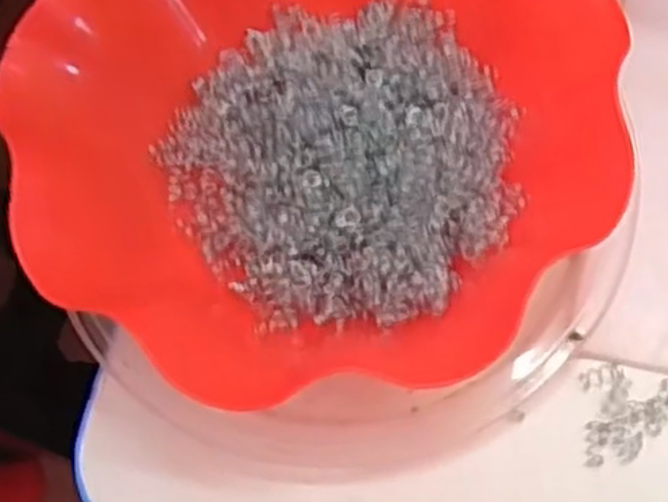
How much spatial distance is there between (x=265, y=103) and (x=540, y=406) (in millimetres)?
168

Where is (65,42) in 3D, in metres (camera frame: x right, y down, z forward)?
(-0.103, -0.080, 0.370)

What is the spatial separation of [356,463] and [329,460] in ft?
0.035

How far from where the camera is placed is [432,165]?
0.353 meters

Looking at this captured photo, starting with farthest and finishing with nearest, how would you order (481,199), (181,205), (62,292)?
(181,205)
(481,199)
(62,292)

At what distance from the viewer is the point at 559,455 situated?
1.122 feet

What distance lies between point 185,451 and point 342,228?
0.343ft

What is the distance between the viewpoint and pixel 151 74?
39.7cm

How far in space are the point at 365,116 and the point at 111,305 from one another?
127 millimetres

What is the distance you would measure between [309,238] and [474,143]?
0.076 m

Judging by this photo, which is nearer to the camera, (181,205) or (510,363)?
(510,363)

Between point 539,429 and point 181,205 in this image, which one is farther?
point 181,205

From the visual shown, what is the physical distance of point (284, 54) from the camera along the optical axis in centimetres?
39.3

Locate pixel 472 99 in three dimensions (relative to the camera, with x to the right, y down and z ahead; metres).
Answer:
(0.058, -0.063, 0.382)

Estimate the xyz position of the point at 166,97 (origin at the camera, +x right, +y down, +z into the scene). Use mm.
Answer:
(-70, -65, 402)

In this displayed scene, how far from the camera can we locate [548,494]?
13.30 inches

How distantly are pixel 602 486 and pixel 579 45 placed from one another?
171mm

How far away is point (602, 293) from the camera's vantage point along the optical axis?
35.5 centimetres

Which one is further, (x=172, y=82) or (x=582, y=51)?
(x=172, y=82)

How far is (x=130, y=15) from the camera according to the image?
1.265 ft

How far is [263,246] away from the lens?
36.8cm

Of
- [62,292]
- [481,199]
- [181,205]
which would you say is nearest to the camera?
[62,292]

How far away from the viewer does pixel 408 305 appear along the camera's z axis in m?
0.342
